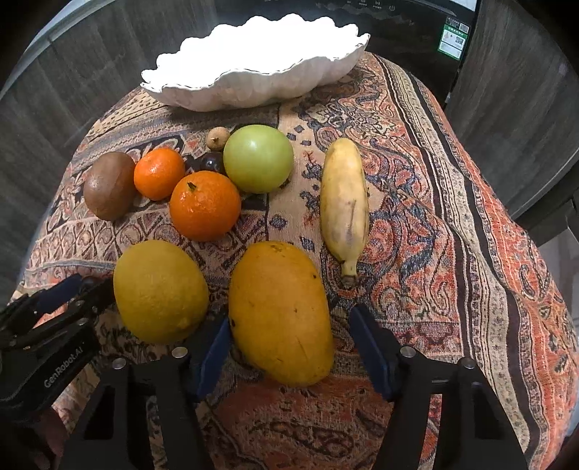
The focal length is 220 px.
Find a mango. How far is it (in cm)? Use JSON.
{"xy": [280, 313], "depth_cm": 9.2}
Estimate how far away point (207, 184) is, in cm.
12.2
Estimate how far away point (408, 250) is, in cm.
13.1
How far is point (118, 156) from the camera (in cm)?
13.7
